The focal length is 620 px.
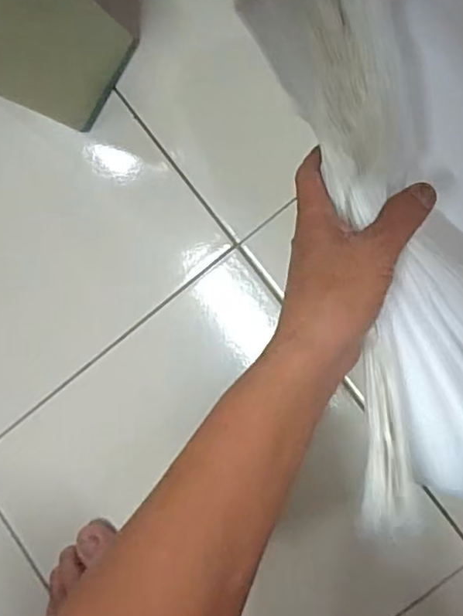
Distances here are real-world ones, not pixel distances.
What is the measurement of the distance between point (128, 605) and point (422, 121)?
364 millimetres

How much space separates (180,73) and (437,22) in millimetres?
216

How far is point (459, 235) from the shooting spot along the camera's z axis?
450 mm

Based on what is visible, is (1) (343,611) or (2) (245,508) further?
(1) (343,611)

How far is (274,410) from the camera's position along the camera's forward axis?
1.020 feet

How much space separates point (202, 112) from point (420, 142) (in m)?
0.189

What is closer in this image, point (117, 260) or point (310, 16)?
point (310, 16)

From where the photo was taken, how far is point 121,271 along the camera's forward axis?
0.558m

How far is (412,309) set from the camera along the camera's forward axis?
367 millimetres

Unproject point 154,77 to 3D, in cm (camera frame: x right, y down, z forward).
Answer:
(-6.7, -19.9, 51.5)

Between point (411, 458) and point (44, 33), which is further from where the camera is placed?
point (44, 33)

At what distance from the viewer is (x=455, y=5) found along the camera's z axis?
16.56 inches

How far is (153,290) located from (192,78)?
0.188 metres

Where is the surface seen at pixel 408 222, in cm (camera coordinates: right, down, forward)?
(10.1, -4.9, 34.1)

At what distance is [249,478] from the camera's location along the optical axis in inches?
12.02

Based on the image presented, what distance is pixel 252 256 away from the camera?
522 mm

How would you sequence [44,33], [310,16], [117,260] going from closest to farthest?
[310,16] → [44,33] → [117,260]

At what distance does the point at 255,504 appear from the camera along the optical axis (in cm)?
31.0

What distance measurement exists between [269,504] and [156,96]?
1.157ft

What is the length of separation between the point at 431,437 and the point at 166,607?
0.177m

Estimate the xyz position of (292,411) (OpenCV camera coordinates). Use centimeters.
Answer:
(3.1, 5.1, 31.7)

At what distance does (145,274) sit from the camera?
0.555 metres

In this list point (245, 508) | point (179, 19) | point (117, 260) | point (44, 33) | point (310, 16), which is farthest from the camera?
point (117, 260)
